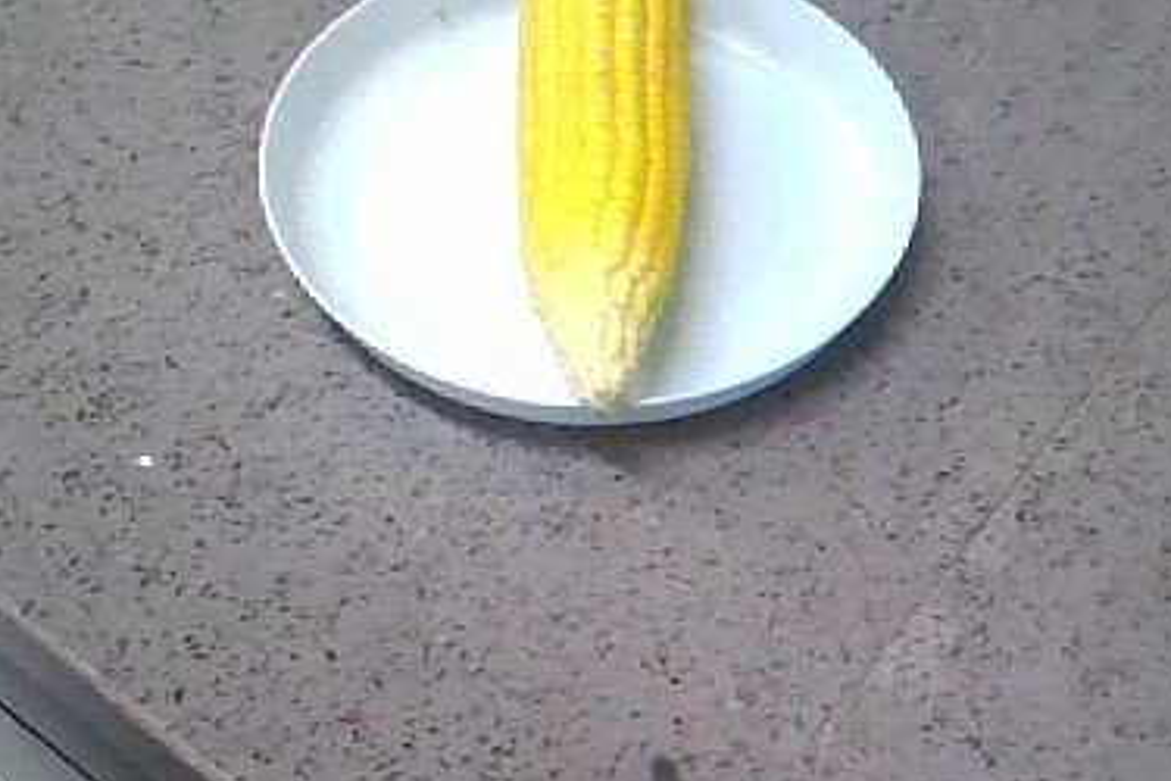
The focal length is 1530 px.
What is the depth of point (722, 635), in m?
0.367
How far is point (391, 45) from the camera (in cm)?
46.7
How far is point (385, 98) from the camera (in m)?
0.461
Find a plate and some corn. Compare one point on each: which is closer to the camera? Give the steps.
Plate: at (385, 148), depth: about 45.1 cm
Corn: at (601, 139), depth: about 39.2 cm
Comparison: 39.2 < 45.1
Answer: corn
